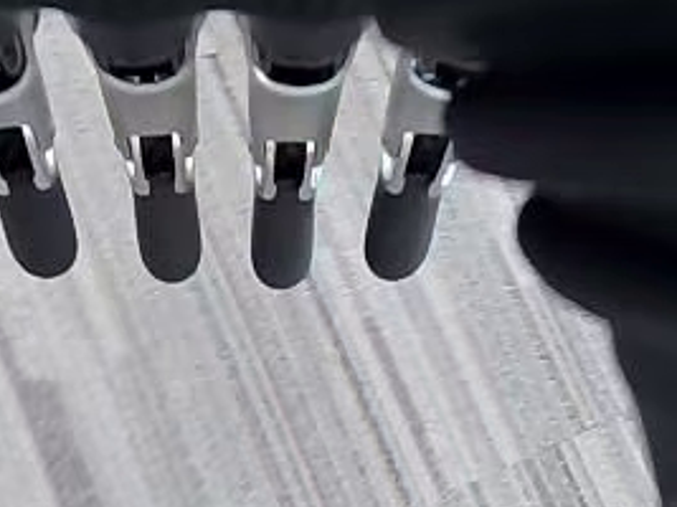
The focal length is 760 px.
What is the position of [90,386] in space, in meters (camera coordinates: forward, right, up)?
(0.585, -0.196, -0.103)

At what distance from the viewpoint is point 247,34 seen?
0.123 m

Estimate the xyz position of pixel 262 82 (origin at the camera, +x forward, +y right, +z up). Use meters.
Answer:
(0.134, -0.013, 0.027)

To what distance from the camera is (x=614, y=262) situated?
70 mm

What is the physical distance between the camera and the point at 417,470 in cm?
67.2

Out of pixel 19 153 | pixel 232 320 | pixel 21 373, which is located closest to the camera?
pixel 19 153

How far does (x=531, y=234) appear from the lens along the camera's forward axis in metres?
0.085

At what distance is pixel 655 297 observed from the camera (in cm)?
6.7

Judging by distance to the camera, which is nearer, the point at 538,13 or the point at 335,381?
the point at 538,13

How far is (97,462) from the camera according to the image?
560 mm

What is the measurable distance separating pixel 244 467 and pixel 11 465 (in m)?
0.184

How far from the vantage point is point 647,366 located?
7.6 centimetres

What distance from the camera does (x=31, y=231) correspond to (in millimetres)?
160

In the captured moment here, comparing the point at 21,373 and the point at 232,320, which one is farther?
the point at 232,320

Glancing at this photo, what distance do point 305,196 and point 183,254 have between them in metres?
0.030

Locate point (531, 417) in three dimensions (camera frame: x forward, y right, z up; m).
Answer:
(0.749, 0.186, -0.159)

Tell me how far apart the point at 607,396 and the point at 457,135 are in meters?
0.782

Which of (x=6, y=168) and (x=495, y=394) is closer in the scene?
(x=6, y=168)

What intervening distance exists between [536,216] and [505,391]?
69.6 cm

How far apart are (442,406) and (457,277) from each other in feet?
0.455

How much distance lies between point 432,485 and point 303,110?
58.6cm

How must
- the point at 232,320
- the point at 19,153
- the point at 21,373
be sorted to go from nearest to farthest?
the point at 19,153
the point at 21,373
the point at 232,320

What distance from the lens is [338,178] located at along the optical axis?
0.779m
